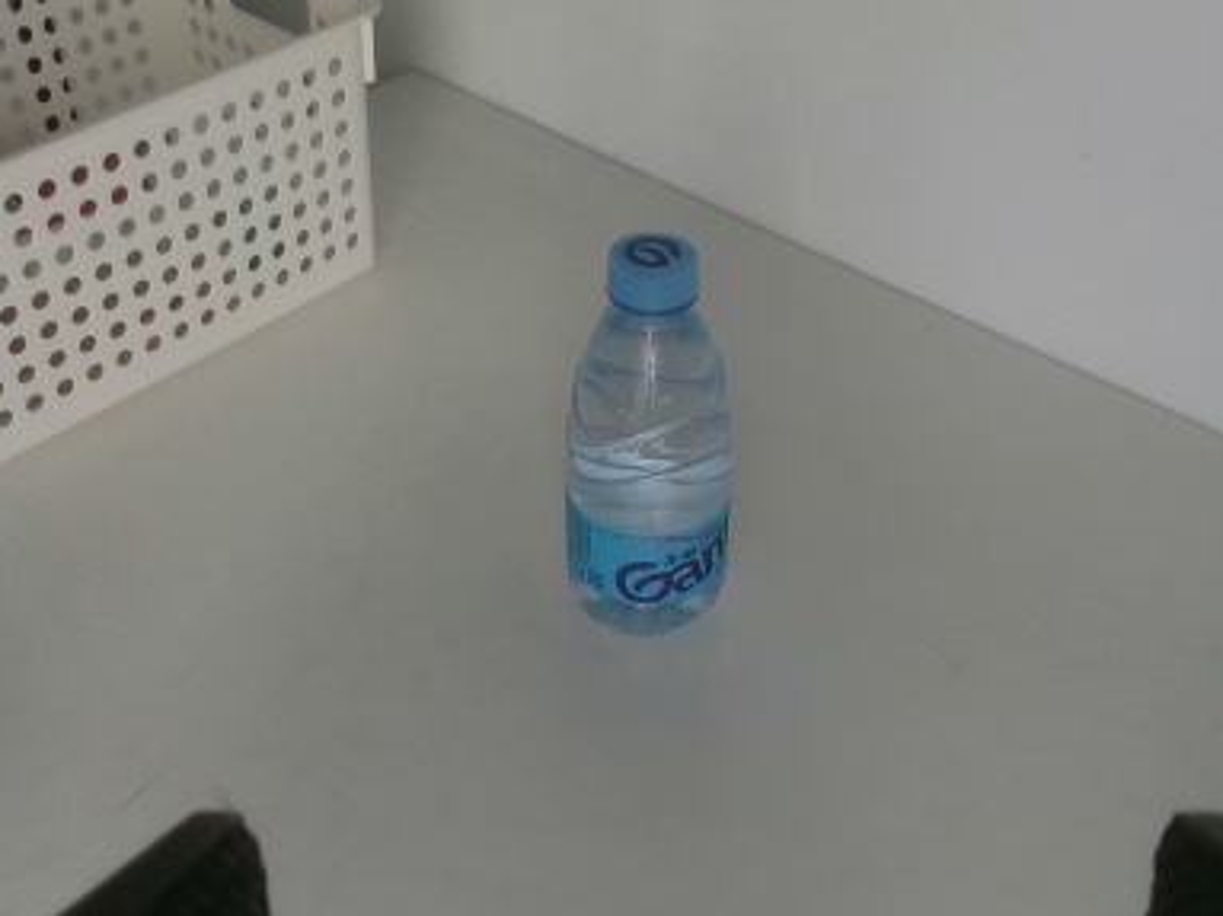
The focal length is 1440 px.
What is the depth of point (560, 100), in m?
0.89
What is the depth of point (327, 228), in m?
0.74
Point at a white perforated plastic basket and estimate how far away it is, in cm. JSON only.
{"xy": [52, 183], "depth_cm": 58.9}
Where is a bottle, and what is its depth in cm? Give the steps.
Pixel: (649, 410)
Opposite edges: (566, 434), (729, 434)
Apparent size = 729 - 566 = 163 px
Real size ≈ 6.0 cm
Distance from the camera = focal length · real size / apparent size = 1440 · 6.0 / 163 = 53.0 cm
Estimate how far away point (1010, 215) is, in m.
0.71
